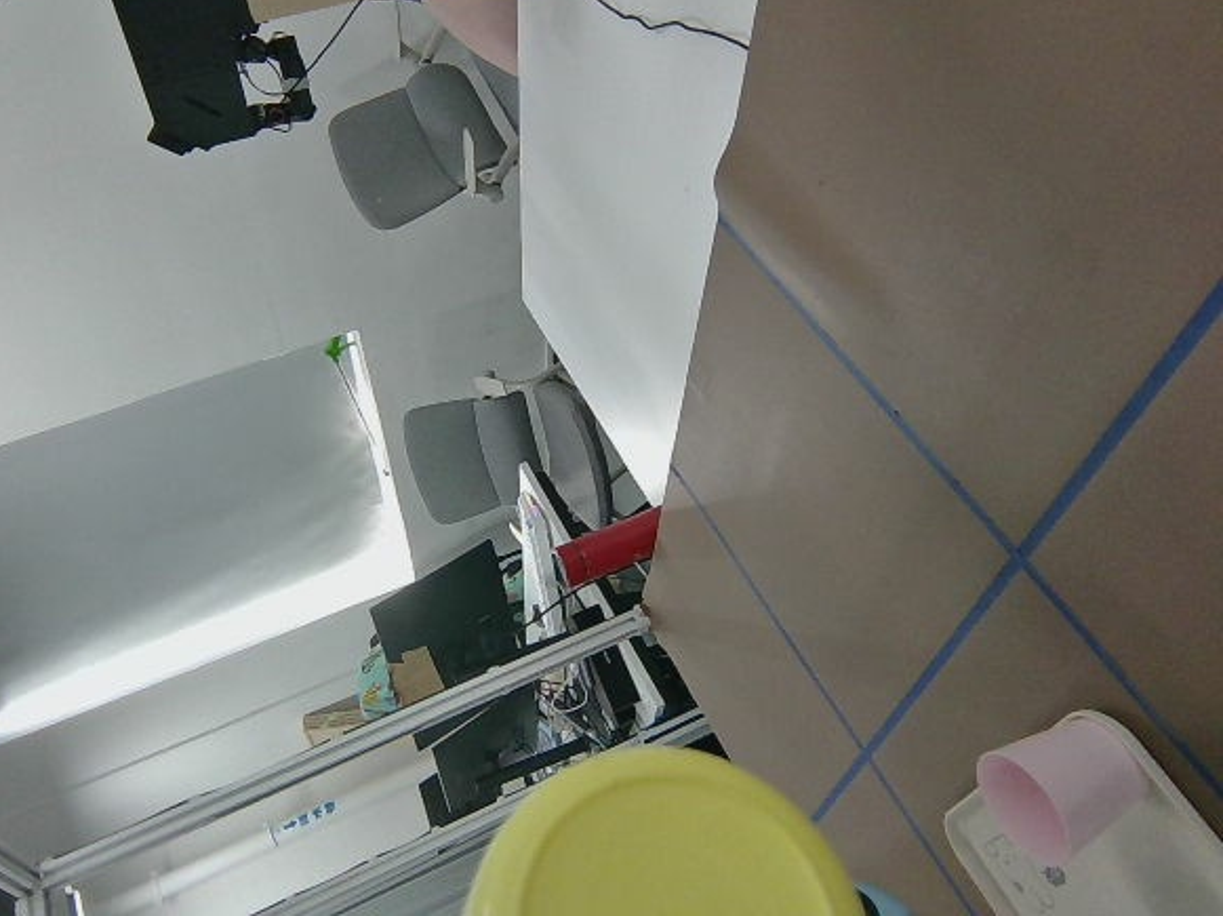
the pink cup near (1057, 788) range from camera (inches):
23.6
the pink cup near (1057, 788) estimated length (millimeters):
99
